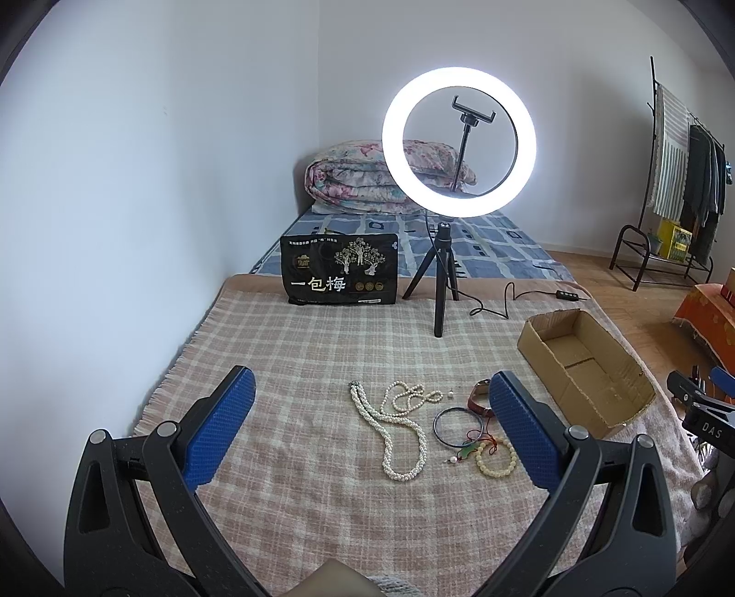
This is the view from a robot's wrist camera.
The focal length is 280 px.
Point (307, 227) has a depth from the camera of 42.3 inches.
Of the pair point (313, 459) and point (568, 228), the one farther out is point (568, 228).
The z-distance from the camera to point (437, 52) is 45.0 inches.
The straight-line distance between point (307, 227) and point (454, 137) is 40.7 inches.
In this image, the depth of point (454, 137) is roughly 55.7 inches.
